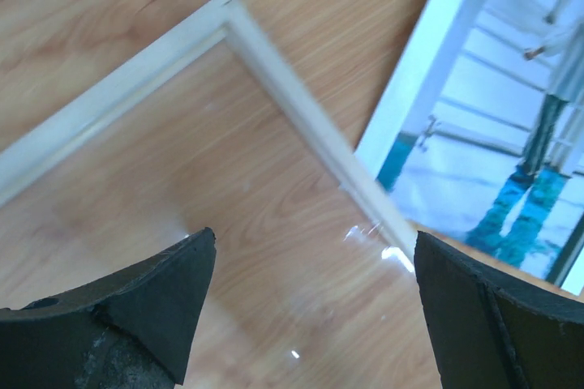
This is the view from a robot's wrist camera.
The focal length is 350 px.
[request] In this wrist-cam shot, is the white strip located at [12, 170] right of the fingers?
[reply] no
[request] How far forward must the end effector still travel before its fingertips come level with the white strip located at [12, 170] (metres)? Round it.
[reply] 0.08 metres
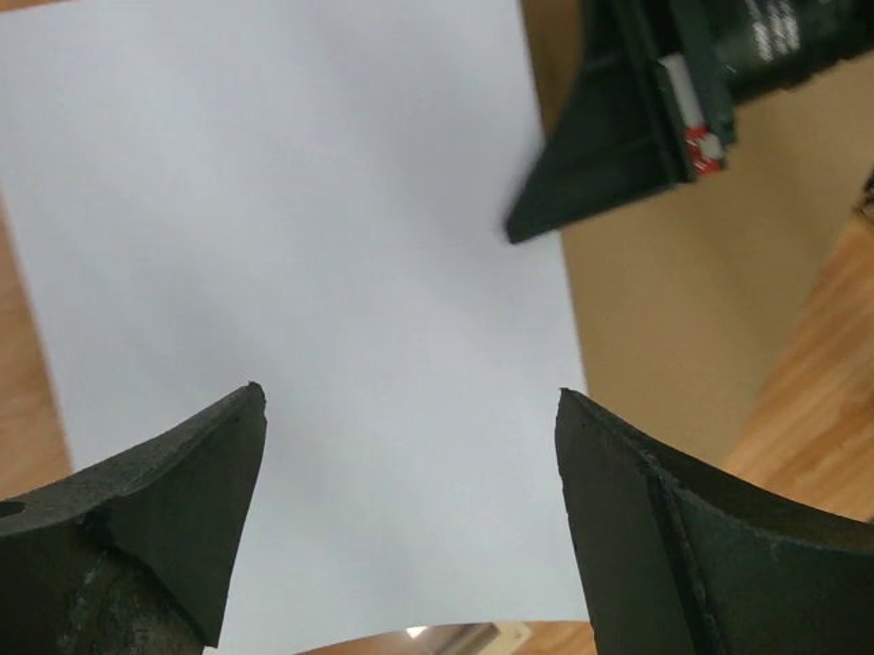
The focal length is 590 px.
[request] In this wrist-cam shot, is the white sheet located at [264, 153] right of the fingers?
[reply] no
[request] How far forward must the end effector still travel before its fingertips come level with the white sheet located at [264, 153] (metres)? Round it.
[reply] 0.20 metres
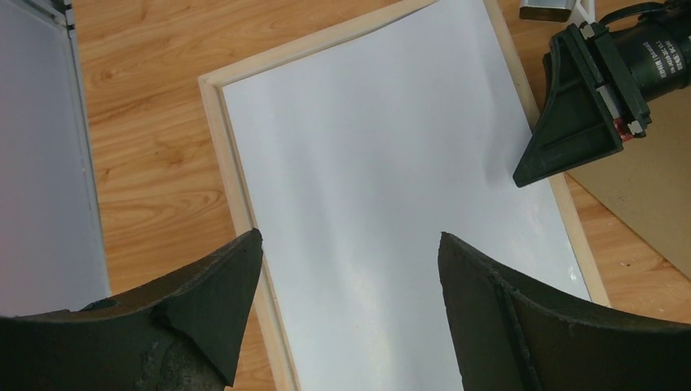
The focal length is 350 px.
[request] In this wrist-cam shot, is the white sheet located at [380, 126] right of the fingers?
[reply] yes
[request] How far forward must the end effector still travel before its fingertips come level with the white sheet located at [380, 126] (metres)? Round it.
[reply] 0.23 metres
